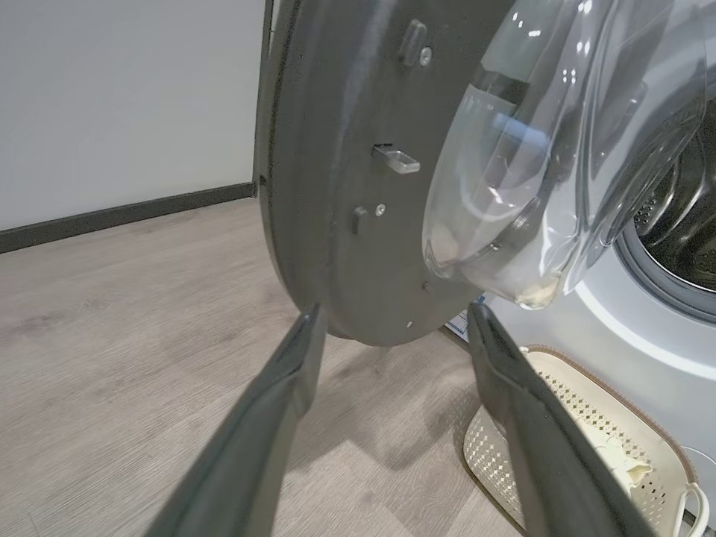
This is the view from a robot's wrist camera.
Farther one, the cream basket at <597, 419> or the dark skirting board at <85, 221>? the dark skirting board
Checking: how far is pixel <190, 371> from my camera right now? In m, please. approximately 0.630 meters
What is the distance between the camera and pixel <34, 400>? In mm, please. approximately 551 millimeters
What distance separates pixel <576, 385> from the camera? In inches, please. approximately 22.6 inches
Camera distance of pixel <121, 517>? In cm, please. approximately 45.2 centimeters
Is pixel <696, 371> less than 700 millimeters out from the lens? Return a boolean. true
